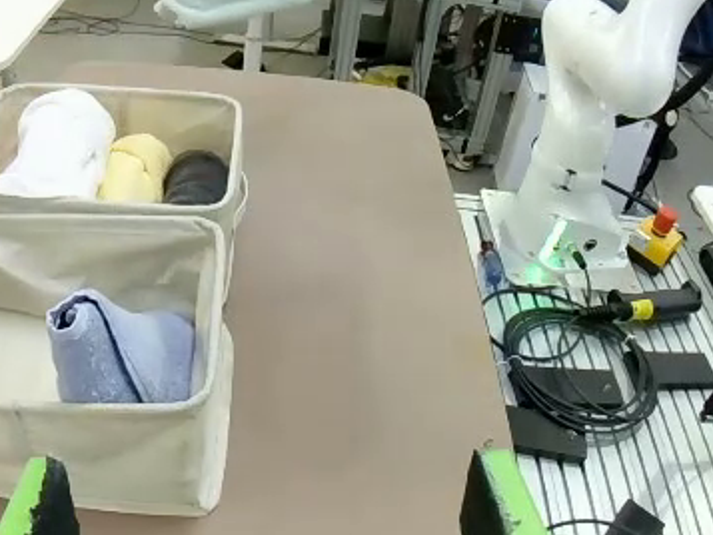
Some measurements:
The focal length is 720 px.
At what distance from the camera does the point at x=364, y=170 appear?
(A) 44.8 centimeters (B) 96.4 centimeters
B

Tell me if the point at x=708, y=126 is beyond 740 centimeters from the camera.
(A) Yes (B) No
B

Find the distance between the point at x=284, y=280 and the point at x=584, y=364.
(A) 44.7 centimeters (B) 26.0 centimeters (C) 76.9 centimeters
A

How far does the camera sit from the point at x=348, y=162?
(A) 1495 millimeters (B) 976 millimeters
B

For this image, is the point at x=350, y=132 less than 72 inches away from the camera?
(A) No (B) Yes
B

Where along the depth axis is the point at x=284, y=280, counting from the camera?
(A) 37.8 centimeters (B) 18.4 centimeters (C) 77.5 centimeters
C

